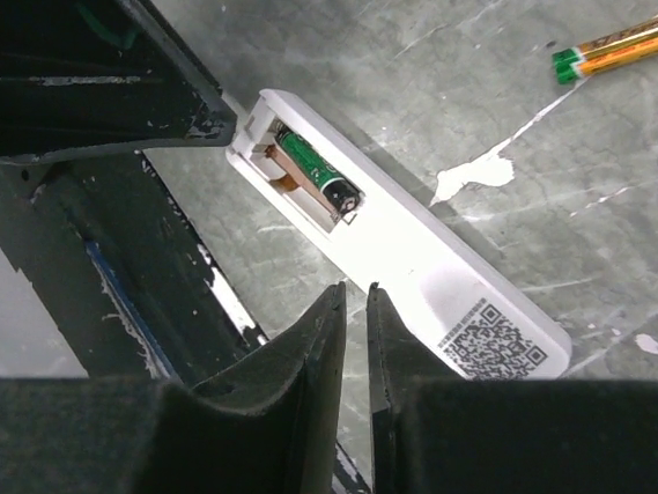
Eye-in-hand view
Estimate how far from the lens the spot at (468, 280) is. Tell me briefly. 0.167 m or so.
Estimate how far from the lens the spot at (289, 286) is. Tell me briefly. 0.229 m or so.
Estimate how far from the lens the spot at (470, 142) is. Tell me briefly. 0.179 m or so.
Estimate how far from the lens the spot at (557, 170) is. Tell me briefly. 0.166 m or so.
